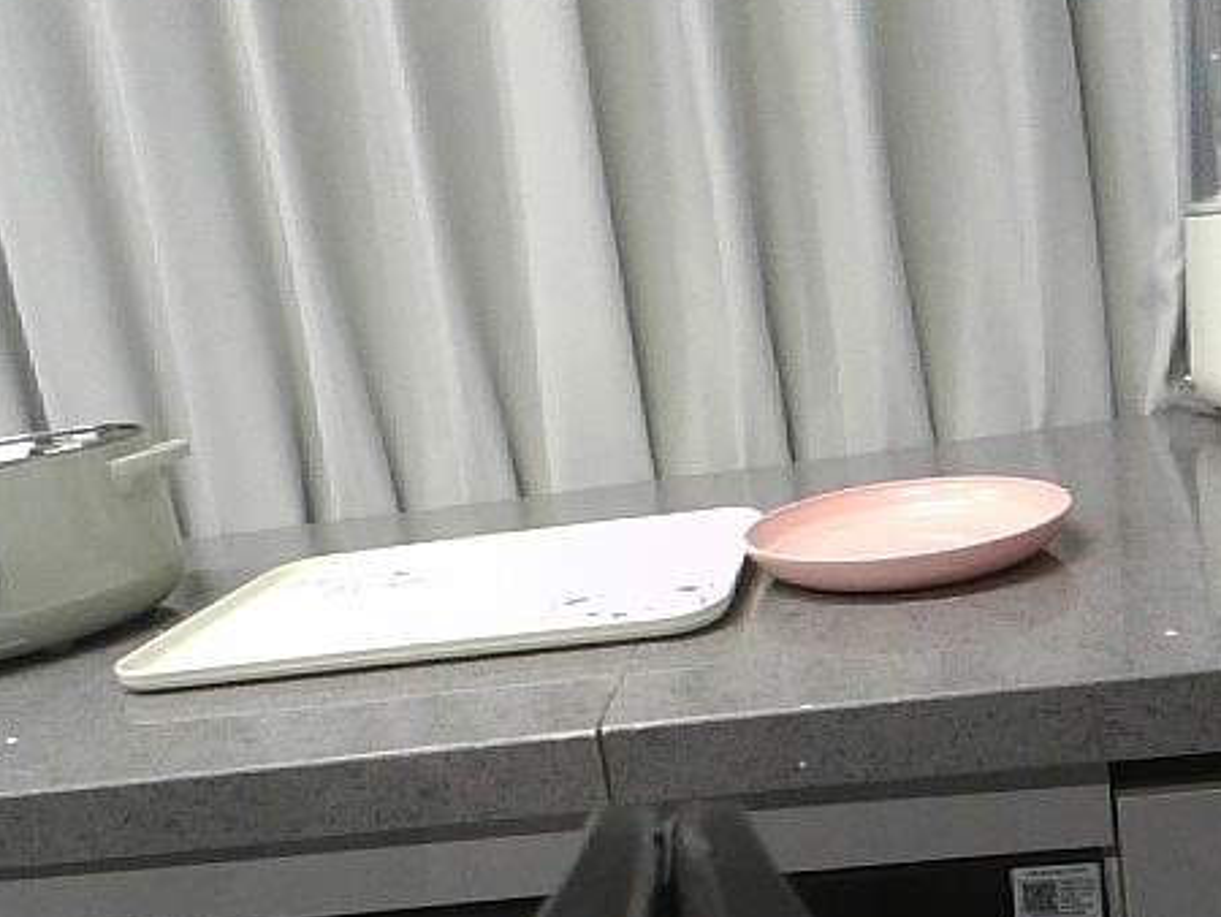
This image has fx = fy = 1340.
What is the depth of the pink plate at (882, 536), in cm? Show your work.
Actual size ≈ 18.9 cm
Edges: (747, 547), (1061, 523)
Size in the image = √((1061 - 747)² + (547 - 523)²) = 315 px
Depth = focal length · actual size / size in the image = 1340 · 18.9 / 315 = 80.4 cm
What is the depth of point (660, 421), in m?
1.235
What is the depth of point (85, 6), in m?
1.204
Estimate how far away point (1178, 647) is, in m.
0.607
